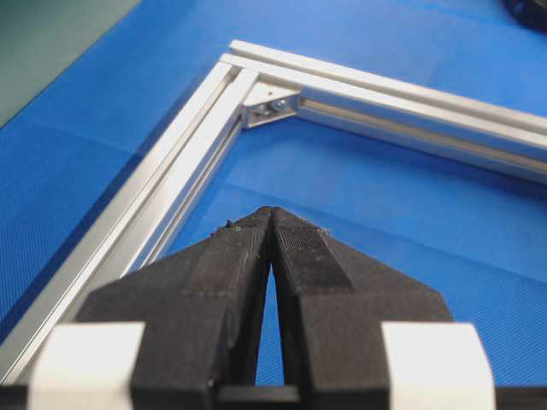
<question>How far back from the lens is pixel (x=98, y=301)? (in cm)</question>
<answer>The camera is separated from pixel (x=98, y=301) by 7.3 cm.</answer>
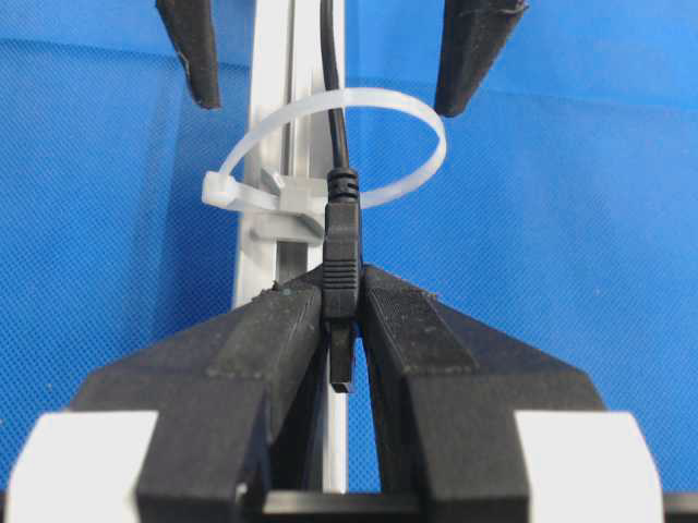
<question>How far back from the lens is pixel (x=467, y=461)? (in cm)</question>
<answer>The camera is separated from pixel (x=467, y=461) by 6.3 cm.</answer>
